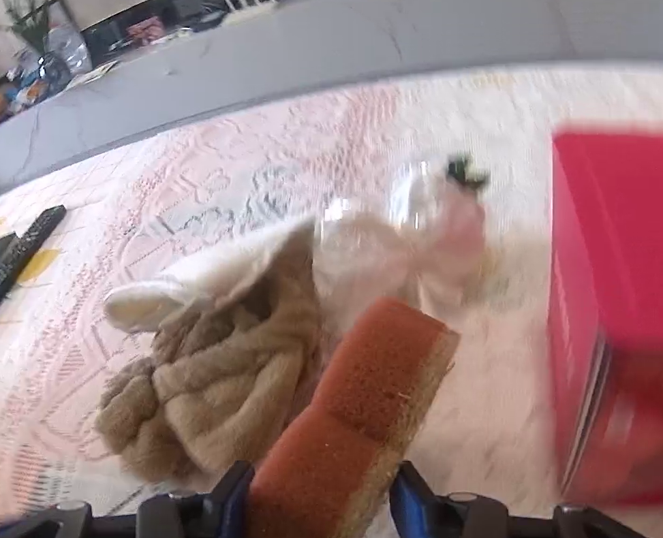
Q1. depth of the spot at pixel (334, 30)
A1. Roughly 160.5 centimeters from the viewpoint.

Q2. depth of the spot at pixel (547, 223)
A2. Roughly 32.0 centimeters from the viewpoint.

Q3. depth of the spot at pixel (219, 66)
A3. Roughly 173.7 centimeters from the viewpoint.

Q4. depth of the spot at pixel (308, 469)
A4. Roughly 11.3 centimeters from the viewpoint.

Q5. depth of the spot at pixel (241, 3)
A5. Roughly 174.2 centimeters from the viewpoint.

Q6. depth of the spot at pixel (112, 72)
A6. Roughly 177.0 centimeters from the viewpoint.

